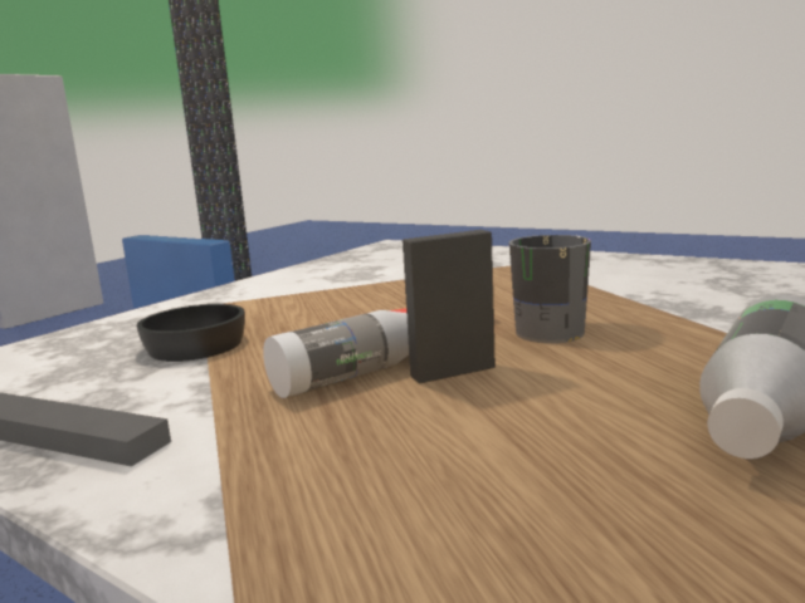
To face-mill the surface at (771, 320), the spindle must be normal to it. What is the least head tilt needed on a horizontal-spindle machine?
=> 89 degrees
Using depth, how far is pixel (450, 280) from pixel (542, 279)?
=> 3.8 inches
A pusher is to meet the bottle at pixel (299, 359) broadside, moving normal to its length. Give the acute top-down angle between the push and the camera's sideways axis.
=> 56 degrees
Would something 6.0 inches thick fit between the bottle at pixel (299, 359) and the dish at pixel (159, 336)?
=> nope
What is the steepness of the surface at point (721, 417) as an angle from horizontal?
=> 90 degrees
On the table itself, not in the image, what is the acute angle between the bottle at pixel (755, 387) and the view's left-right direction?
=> 55 degrees
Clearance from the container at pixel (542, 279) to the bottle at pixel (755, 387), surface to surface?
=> 4.5 inches
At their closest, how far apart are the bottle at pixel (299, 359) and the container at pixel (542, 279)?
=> 2.9 inches
